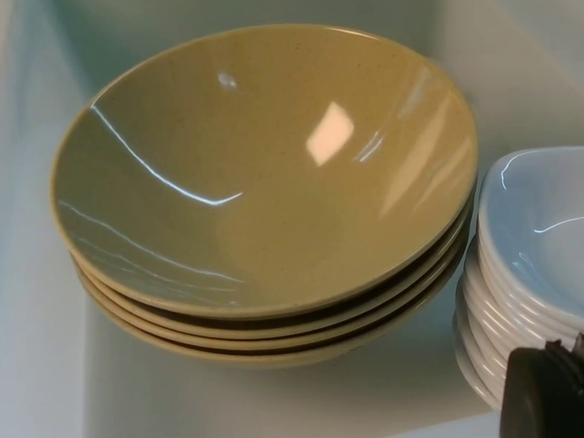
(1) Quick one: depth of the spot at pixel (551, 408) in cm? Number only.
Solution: 9.3
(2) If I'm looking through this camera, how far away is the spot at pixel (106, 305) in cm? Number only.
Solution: 32.1
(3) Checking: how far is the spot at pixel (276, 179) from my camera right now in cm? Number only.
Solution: 42.3
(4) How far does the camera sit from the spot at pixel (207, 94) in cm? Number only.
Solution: 42.5
